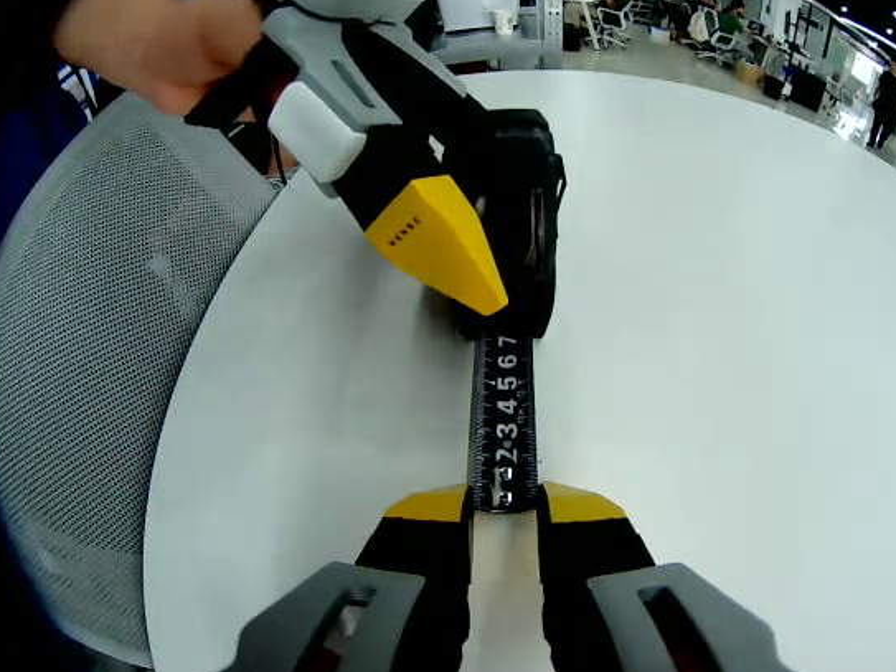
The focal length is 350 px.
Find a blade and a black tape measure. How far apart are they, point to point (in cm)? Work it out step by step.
Blade: at (502, 413), depth ≈ 12.3 cm
Black tape measure: at (527, 179), depth ≈ 11.9 cm
Offset in the image plane ≈ 8.5 cm
Depth offset = 12.3 − 11.9 = 0.4 cm
Distance = √(offset in the image plane² + depth offset²) = √(8.5² + 0.4²) = 8.5 cm
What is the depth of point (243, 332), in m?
0.182
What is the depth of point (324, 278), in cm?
20.0
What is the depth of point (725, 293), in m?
0.169
